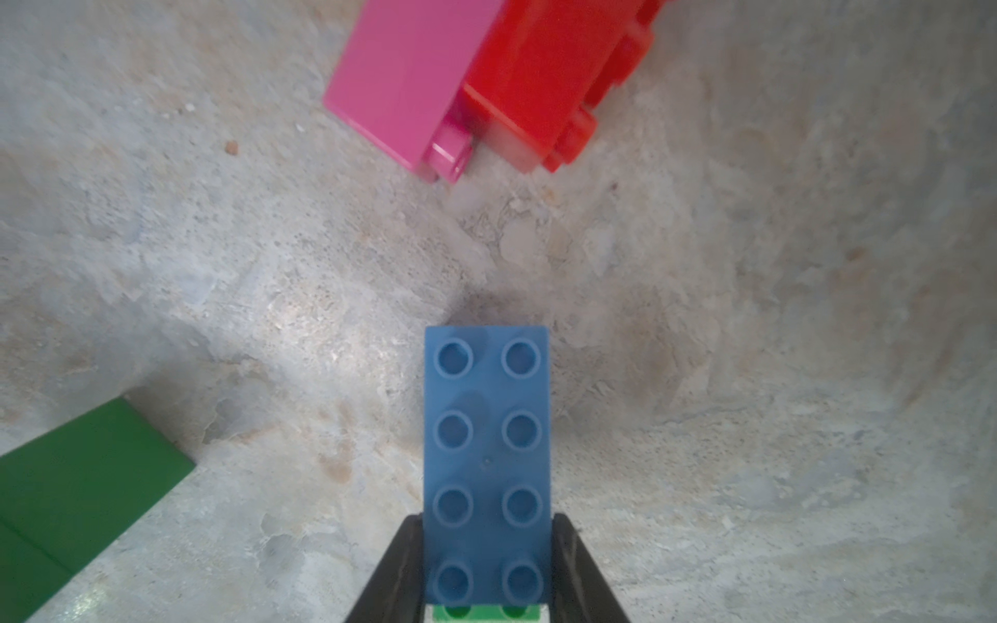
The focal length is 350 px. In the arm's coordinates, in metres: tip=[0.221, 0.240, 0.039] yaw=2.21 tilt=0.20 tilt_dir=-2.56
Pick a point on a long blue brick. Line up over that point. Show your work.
Long blue brick: pixel (488, 431)
Going straight down, the gripper lands at: (486, 528)
Error right in the image ≈ 0.000 m
Error up in the image ≈ 0.025 m
Image right, in the arm's axes = (cos(yaw), sin(yaw)) = (cos(2.21), sin(2.21)) = (-0.597, 0.803)
Image up, in the arm's axes = (-sin(yaw), cos(yaw)) = (-0.803, -0.597)
Move = error right * image right + error up * image up = 0.000 * (-0.597, 0.803) + 0.025 * (-0.803, -0.597) = (-0.020, -0.015) m
Goal = tip + move = (0.221, 0.240) + (-0.020, -0.015) = (0.201, 0.225) m
Length of the move = sqrt((-0.020)^2 + (-0.015)^2) = 0.025 m
Lined up before moving (within 0.02 m)? 0.025 >= 0.02, so no
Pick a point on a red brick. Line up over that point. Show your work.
Red brick: pixel (545, 80)
Going straight down, the gripper lands at: (486, 528)
Error right in the image ≈ 0.010 m
Error up in the image ≈ 0.097 m
Image right, in the arm's axes = (cos(yaw), sin(yaw)) = (cos(2.21), sin(2.21)) = (-0.597, 0.803)
Image up, in the arm's axes = (-sin(yaw), cos(yaw)) = (-0.803, -0.597)
Move = error right * image right + error up * image up = 0.010 * (-0.597, 0.803) + 0.097 * (-0.803, -0.597) = (-0.084, -0.050) m
Goal = tip + move = (0.221, 0.240) + (-0.084, -0.050) = (0.137, 0.190) m
Length of the move = sqrt((-0.084)^2 + (-0.050)^2) = 0.098 m
Lined up before moving (within 0.02 m)? 0.098 >= 0.02, so no
